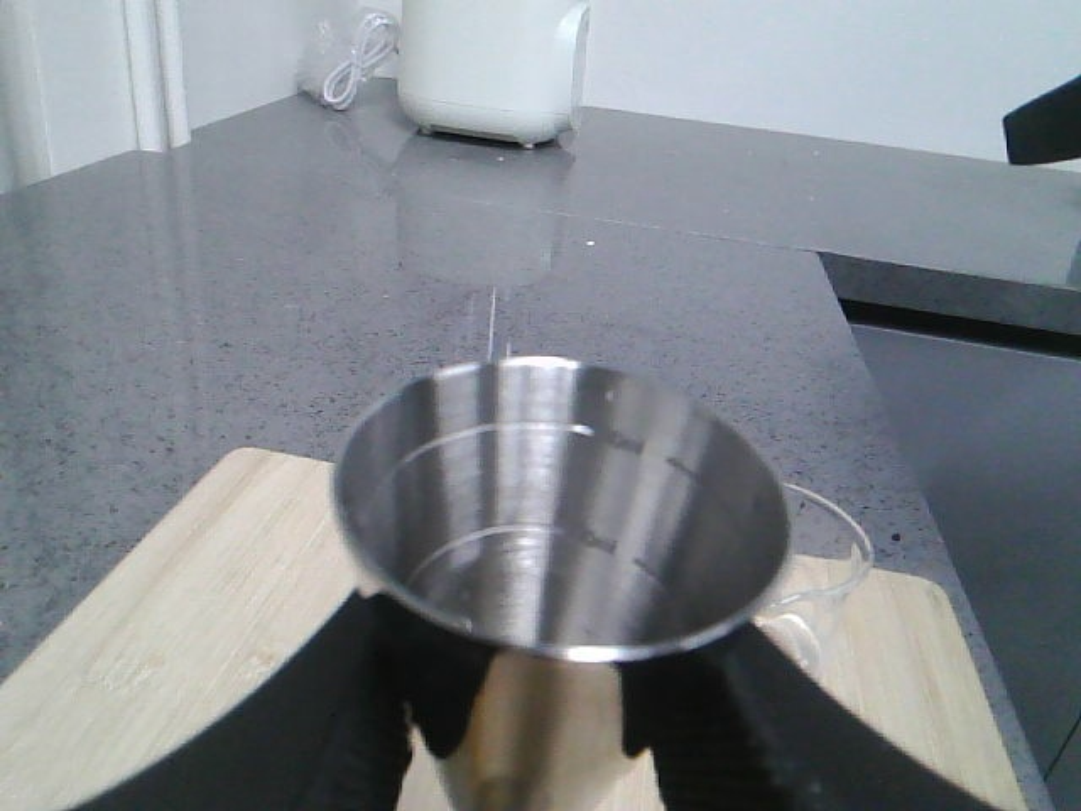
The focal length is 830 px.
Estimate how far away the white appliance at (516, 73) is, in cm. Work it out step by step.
Physical size ≈ 20.3 cm
Edges: (399, 73), (581, 73)
Size in pixels = 581 - 399 = 182 px
Depth = focal length * physical size / size in pixels = 830 * 20.3 / 182 = 92.6 cm
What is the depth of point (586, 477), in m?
0.107
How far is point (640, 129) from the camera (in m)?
1.135
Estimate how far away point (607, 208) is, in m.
0.772
